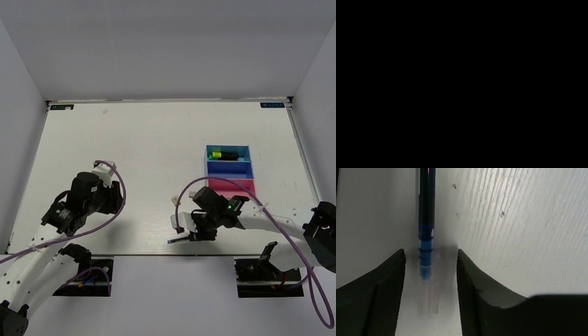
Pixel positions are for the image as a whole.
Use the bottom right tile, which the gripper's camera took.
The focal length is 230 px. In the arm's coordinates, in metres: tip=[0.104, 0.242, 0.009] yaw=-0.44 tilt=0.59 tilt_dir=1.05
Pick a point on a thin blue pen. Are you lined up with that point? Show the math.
Thin blue pen: pixel (426, 172)
Going straight down, the gripper lands at: (430, 254)
Error right in the image ≈ -0.002 m
Error up in the image ≈ 0.051 m
Image right, in the arm's axes = (cos(yaw), sin(yaw)) = (cos(-0.44), sin(-0.44)) = (0.905, -0.426)
Image up, in the arm's axes = (-sin(yaw), cos(yaw)) = (0.426, 0.905)
Move = error right × image right + error up × image up = -0.002 × (0.905, -0.426) + 0.051 × (0.426, 0.905) = (0.020, 0.047) m
Goal = tip + move = (0.104, 0.242) + (0.020, 0.047) = (0.124, 0.289) m
Distance to move = √(0.020² + 0.047²) = 0.051 m
Lined up (within 0.02 m)? 0.051 ≥ 0.02, so no
